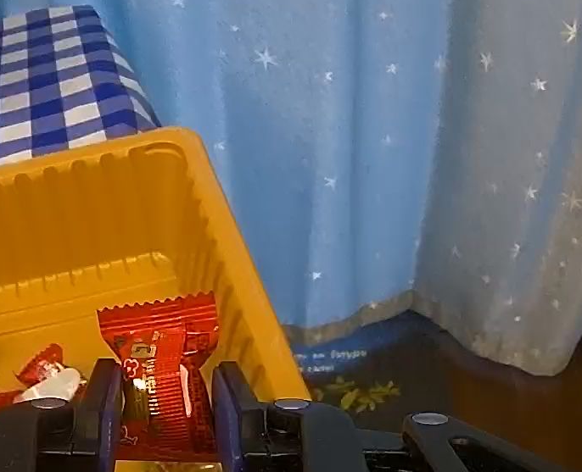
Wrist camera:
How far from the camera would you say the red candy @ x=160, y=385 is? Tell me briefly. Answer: The depth is 13.5 cm.
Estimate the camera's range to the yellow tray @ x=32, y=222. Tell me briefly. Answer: Roughly 32.8 cm.
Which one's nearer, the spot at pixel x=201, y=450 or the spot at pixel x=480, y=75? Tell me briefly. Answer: The spot at pixel x=201, y=450 is in front.
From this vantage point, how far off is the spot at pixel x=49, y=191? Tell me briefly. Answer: Close to 32.4 cm.
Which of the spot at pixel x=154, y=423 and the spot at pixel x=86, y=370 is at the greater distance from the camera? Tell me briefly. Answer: Looks like the spot at pixel x=86, y=370.
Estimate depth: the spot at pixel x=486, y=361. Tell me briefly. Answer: Around 120.2 cm.
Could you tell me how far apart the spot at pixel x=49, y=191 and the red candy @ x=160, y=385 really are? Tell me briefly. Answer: The distance is about 22.2 cm.
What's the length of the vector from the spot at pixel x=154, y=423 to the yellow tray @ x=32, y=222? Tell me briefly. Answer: I get 23.1 cm.
